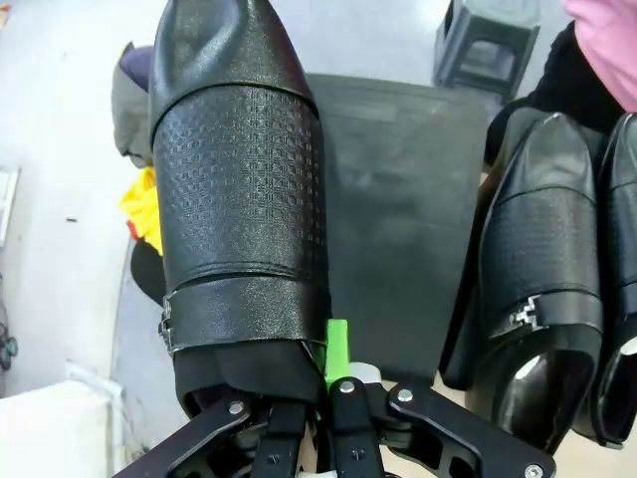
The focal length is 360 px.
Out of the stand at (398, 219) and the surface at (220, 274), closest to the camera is the surface at (220, 274).
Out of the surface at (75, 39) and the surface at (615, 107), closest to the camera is the surface at (615, 107).
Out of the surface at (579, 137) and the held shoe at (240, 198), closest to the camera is the held shoe at (240, 198).
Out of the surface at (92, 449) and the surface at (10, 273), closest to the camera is the surface at (92, 449).
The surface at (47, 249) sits 1552 mm from the camera.
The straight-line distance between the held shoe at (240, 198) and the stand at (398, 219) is 184 mm.
